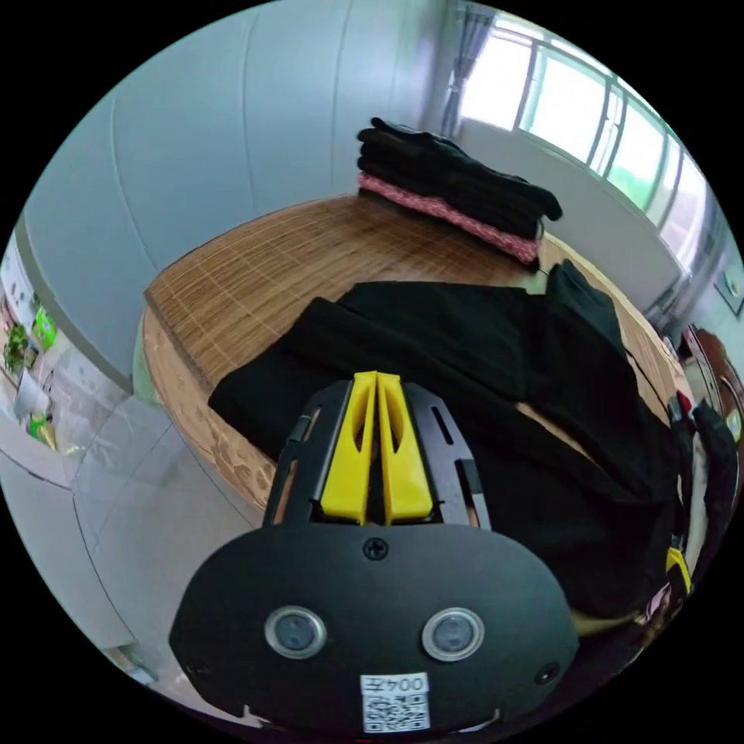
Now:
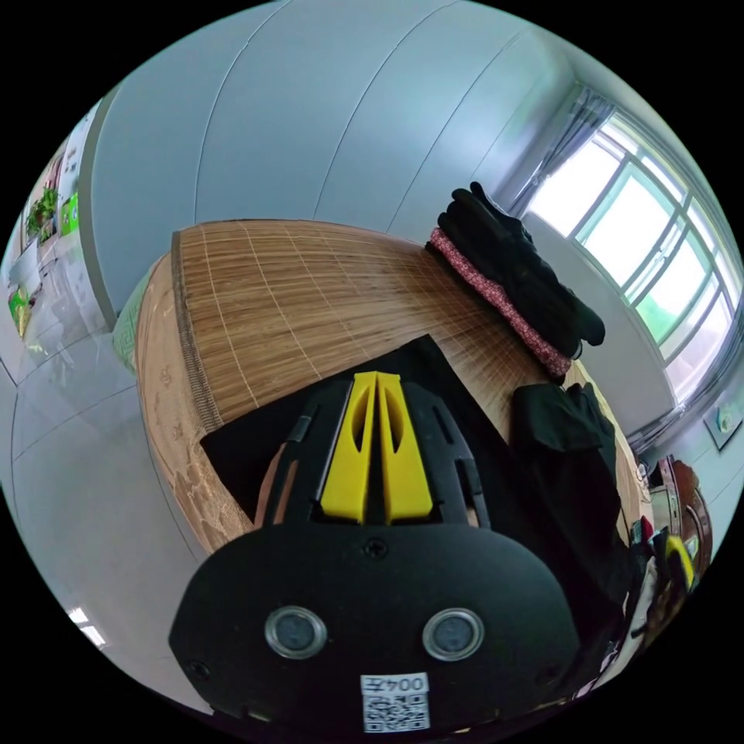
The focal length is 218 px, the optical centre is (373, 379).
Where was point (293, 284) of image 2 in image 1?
[243, 280]
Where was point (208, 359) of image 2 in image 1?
[201, 357]
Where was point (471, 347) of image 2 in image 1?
[419, 263]
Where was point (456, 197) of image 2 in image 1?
[362, 139]
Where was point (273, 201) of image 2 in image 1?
[213, 218]
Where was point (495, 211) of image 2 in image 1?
[402, 134]
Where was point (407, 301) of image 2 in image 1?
[345, 249]
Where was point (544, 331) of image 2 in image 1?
[497, 223]
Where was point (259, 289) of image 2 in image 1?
[219, 296]
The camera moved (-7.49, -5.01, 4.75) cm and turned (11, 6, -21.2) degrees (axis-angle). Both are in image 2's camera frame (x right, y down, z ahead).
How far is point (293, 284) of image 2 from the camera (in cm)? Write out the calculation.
Same point in image 1: (243, 280)
Lens distortion: too large to triangulate
Depth ≈ 25.5 cm
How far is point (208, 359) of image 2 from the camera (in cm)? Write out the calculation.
Same point in image 1: (201, 357)
Lens distortion: too large to triangulate
Depth ≈ 16.0 cm
